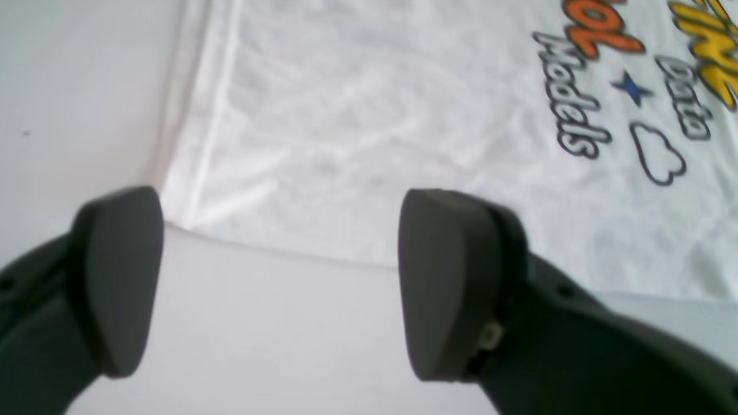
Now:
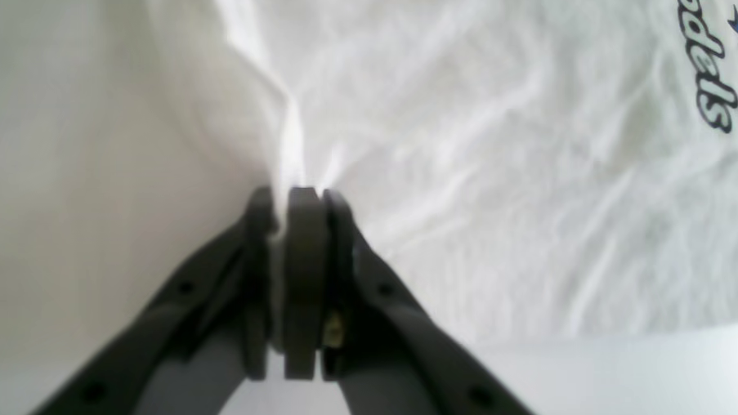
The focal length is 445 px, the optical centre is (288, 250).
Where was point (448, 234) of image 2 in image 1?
[341, 198]
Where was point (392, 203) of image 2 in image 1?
[304, 179]
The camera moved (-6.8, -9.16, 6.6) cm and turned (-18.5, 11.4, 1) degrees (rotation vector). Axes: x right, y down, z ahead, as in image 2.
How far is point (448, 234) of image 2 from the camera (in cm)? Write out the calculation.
Match in image 1: (341, 198)
Lens distortion: small
Without the rotation = (341, 198) rotated by (18.5, -11.4, -1) degrees = (250, 41)
Disparity in x = 250 - 448 = -198 px
Pixels from centre = 250 - 288 = -38 px
Depth = (focal length · move right - pixels from centre · move ahead) / disparity = (445 · (-6.8) - (-38) · 6.6) / (-198) = (-3026 - (-250.8)) / (-198) = -2775.2 / (-198) = 14.0 cm
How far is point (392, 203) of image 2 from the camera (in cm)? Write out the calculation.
Match in image 1: (304, 179)
Lens distortion: small
Without the rotation = (304, 179) rotated by (18.5, -11.4, -1) degrees = (208, 15)
Disparity in y = 15 - 203 = -188 px
Pixels from centre = 15 - 250 = -235 px
Depth = (focal length · move down - pixels from centre · move ahead) / disparity = (445 · (-9.16) - (-235) · 6.6) / (-188) = (-4076.2 - (-1551)) / (-188) = -2525.2 / (-188) = 13.4 cm
